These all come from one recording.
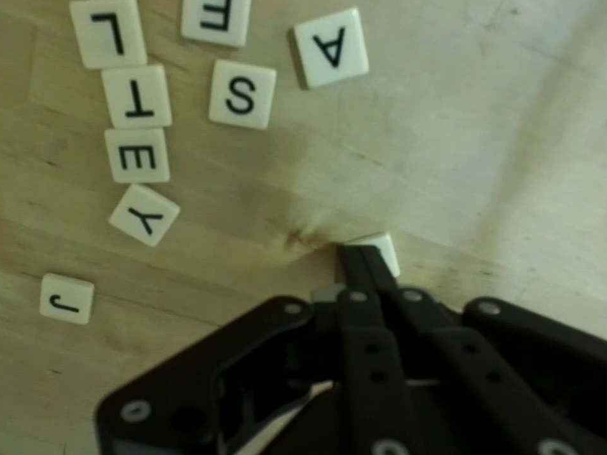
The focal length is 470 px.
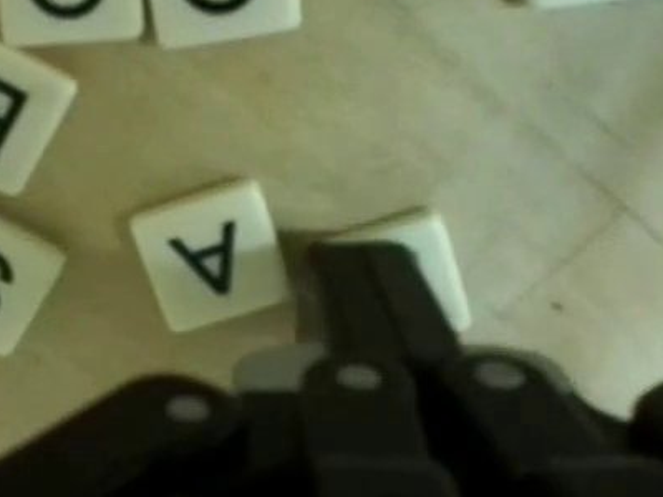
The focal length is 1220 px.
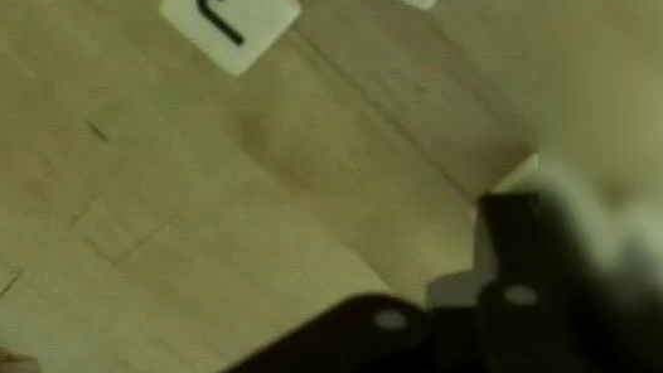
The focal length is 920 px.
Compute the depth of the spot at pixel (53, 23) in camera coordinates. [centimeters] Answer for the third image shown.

approximately 17.4 centimetres

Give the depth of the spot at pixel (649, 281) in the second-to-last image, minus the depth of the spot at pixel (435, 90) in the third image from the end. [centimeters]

3.4 centimetres

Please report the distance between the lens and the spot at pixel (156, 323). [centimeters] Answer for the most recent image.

approximately 21.4 centimetres

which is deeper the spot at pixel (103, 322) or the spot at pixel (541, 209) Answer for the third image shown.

the spot at pixel (103, 322)

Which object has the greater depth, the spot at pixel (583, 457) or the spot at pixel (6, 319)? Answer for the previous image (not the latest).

the spot at pixel (6, 319)

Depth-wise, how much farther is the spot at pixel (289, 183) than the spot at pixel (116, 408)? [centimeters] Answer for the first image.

approximately 7.9 centimetres

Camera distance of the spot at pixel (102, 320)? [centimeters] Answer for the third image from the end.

approximately 18.5 centimetres

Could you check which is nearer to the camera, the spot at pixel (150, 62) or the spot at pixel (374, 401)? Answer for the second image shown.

the spot at pixel (374, 401)

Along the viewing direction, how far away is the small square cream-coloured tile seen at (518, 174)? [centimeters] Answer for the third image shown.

approximately 17.2 centimetres

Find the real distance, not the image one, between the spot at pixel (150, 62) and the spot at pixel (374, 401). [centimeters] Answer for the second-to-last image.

approximately 6.1 centimetres

